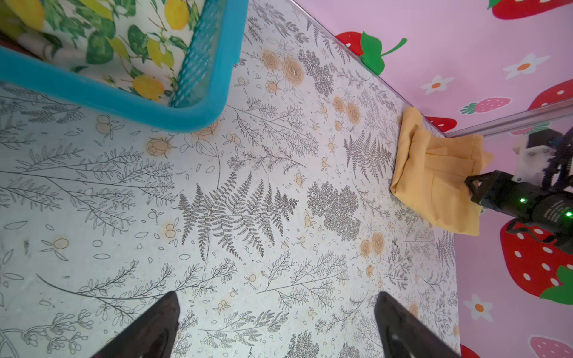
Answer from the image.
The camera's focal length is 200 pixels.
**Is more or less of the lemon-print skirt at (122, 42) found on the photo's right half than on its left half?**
less

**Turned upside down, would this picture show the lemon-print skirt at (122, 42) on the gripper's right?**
yes

